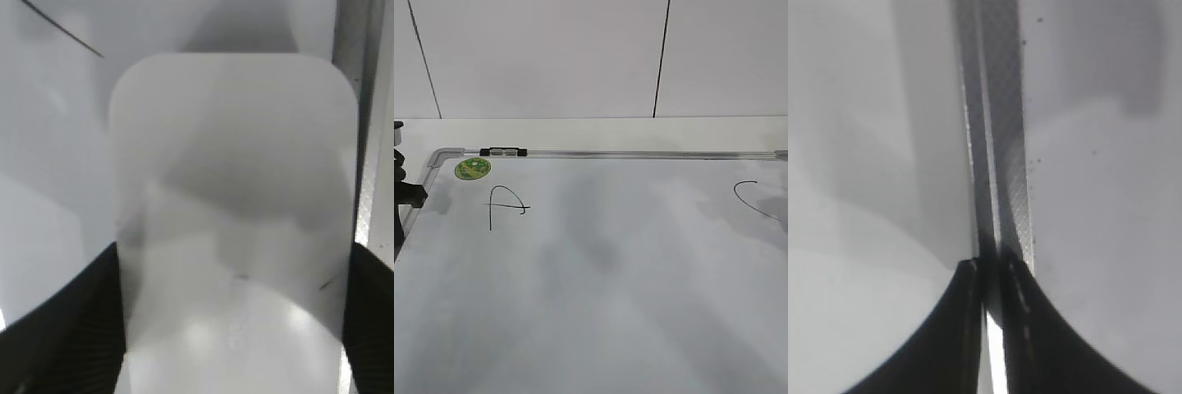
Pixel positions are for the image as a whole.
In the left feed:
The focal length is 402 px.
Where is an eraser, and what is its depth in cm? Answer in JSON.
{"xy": [233, 164], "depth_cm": 10.0}
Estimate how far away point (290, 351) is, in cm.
11.0
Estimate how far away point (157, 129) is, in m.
0.099
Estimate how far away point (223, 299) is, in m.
0.106
